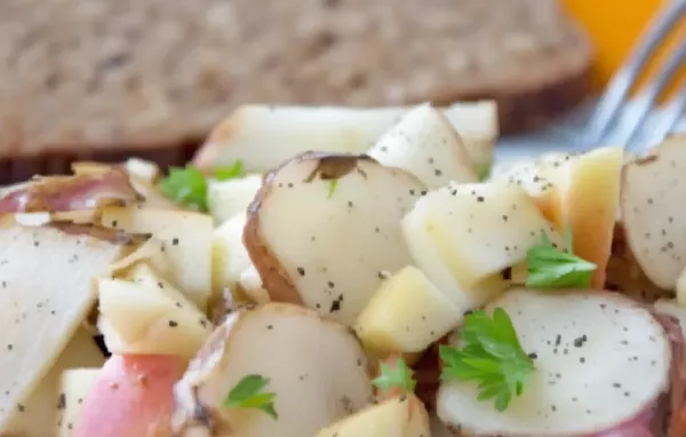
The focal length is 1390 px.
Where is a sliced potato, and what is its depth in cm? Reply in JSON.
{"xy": [328, 133], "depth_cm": 26.5}
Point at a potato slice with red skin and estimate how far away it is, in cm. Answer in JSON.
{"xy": [330, 231], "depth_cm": 21.7}
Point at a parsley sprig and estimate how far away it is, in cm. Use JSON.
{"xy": [488, 357], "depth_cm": 19.9}
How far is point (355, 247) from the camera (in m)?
0.217
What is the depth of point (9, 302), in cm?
21.4
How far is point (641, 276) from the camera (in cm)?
22.6
